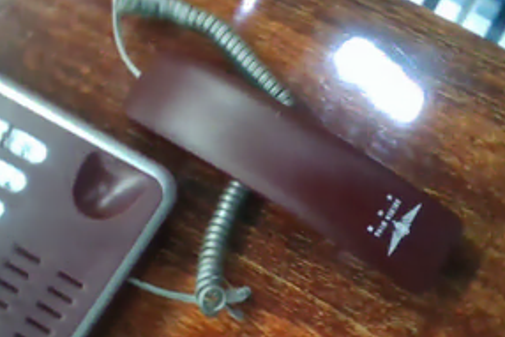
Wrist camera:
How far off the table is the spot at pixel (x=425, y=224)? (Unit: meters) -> 0.030 meters
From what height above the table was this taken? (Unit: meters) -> 0.429 meters
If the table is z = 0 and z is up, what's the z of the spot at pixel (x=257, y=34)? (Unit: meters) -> 0.000 meters
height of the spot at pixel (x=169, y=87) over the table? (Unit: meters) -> 0.025 meters
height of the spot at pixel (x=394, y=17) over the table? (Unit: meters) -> 0.000 meters
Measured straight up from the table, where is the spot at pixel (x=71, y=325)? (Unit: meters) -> 0.043 meters
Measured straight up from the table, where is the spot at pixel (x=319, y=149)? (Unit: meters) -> 0.032 meters
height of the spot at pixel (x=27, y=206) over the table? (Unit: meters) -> 0.037 meters
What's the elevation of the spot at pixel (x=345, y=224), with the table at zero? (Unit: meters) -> 0.032 meters
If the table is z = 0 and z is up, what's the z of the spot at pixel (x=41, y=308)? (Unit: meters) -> 0.043 meters
